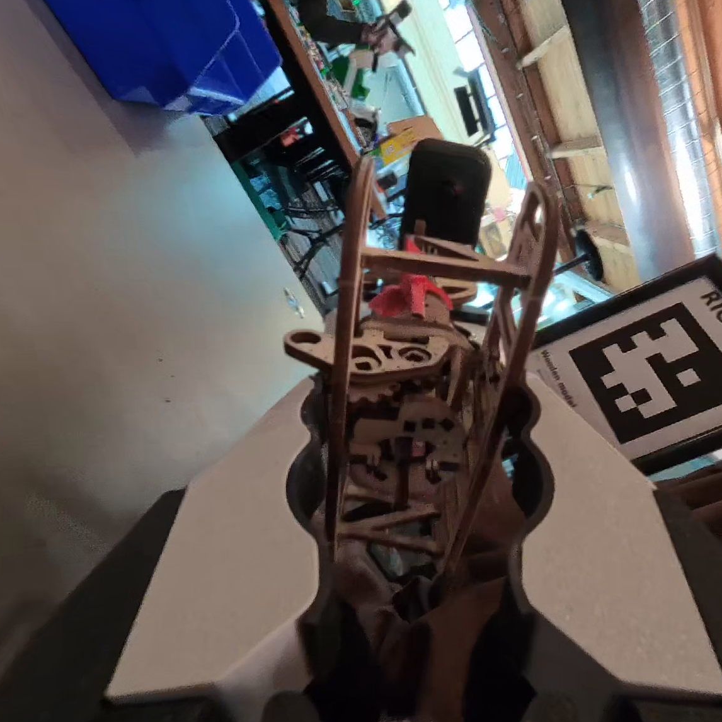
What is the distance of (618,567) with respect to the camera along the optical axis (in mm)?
69

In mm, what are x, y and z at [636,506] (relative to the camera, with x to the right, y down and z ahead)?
(49, 26, 81)

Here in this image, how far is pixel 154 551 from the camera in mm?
82

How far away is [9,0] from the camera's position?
1.112ft

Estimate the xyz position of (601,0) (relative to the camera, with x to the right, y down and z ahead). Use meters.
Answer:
(1.667, -2.369, 3.614)

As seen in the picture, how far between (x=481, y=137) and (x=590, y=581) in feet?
9.675

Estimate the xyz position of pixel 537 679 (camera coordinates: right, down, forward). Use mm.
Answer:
(26, 46, 64)

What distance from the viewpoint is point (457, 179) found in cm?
28.1

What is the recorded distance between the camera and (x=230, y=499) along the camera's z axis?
0.301 ft

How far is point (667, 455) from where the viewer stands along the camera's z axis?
50.7 centimetres

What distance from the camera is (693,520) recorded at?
76 mm

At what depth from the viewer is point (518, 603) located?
66mm

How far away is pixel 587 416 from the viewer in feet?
1.892
